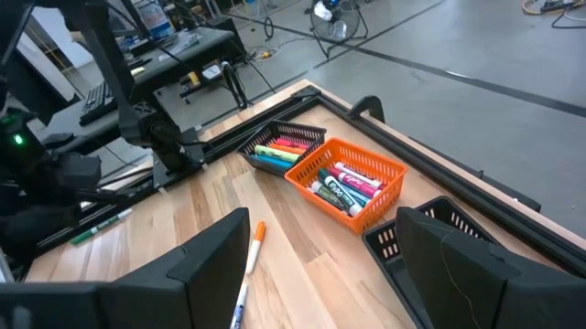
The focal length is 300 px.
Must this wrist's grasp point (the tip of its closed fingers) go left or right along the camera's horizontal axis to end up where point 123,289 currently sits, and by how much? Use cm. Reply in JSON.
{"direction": "left", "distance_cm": 3.4}

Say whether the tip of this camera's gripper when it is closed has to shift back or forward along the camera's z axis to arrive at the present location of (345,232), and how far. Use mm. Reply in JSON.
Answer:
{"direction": "forward", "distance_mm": 309}

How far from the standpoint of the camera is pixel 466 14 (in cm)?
301.0

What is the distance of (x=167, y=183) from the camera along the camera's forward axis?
64.6 cm

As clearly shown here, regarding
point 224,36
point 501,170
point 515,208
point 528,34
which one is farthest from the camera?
point 528,34

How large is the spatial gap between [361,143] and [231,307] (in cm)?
50.2

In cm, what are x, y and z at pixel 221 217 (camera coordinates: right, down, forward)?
(-13.0, 9.3, 53.1)

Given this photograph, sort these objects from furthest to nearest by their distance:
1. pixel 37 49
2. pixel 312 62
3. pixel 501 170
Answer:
1. pixel 37 49
2. pixel 312 62
3. pixel 501 170

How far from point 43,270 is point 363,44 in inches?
134.36

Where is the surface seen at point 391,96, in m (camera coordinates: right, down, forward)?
(0.764, -0.541, 2.324)

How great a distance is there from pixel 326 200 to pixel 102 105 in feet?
3.178

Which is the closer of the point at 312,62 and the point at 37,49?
the point at 312,62

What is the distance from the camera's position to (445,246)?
7.6cm

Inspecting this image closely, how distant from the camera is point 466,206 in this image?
384mm

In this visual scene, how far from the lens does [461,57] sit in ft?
7.961

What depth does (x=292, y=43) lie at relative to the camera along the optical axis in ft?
13.586

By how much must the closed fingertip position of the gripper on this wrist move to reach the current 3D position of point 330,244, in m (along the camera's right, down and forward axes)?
(0.039, 0.091, 0.301)

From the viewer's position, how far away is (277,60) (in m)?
3.794

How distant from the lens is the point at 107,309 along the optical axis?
37 millimetres

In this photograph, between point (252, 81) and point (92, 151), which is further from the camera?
point (252, 81)

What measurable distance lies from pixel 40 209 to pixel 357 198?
1.573ft

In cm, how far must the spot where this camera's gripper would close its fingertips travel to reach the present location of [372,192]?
33.2

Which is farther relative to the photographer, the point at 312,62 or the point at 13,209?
the point at 312,62

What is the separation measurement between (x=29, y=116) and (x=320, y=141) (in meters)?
0.460

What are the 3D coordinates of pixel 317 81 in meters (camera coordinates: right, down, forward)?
(0.232, -0.835, 2.967)

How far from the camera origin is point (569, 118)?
157.0 centimetres

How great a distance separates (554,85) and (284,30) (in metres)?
3.590
